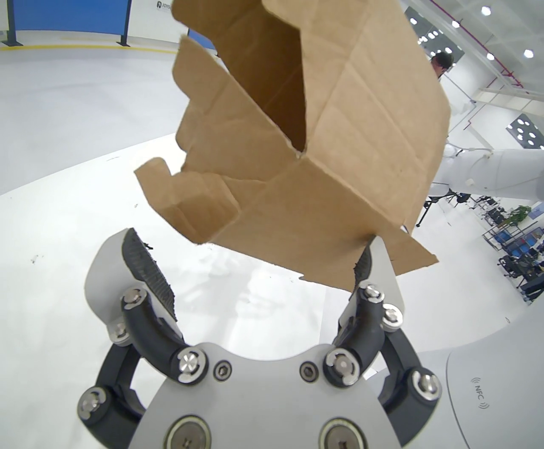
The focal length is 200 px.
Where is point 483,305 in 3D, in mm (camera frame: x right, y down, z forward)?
(3272, 1127, 2775)

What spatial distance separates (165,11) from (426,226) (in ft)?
18.314

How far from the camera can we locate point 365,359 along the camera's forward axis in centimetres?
6.3

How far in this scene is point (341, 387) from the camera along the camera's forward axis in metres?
0.054

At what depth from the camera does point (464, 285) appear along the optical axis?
9.408ft

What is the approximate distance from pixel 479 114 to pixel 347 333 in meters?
7.399

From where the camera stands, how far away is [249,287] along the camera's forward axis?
398 mm

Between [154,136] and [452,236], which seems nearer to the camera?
[154,136]

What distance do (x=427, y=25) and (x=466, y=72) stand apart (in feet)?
4.790

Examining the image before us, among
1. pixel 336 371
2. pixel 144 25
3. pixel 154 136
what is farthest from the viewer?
pixel 144 25

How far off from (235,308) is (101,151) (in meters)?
1.564

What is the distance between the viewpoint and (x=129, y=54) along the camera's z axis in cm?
253.2

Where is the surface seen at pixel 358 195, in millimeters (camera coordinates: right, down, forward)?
(45, -16, 97)

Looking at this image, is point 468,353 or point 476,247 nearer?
point 468,353

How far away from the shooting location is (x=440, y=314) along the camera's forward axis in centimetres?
208.5

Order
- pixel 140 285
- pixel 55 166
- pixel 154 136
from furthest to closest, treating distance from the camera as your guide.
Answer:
pixel 154 136 → pixel 55 166 → pixel 140 285

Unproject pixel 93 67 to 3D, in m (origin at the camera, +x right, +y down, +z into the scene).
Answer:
(-1.771, -1.674, 1.915)

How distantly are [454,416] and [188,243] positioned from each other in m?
0.482

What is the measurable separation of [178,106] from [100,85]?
0.720m

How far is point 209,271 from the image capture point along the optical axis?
0.380 metres

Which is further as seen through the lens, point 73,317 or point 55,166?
point 55,166

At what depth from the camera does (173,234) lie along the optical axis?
0.396 metres

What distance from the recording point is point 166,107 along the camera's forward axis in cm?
205.7
